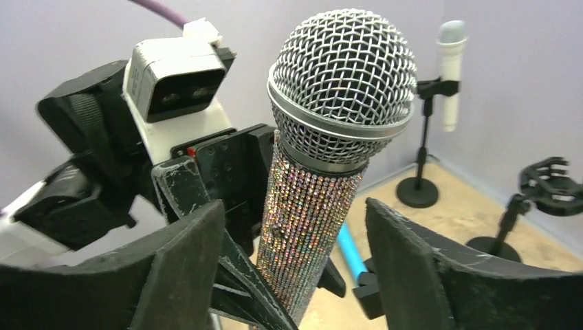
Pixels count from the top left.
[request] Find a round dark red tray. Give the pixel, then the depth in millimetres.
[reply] Round dark red tray not found.
[request] I need to know: is the blue rod near (354, 251) over 800 mm from the camera?
[reply] No.
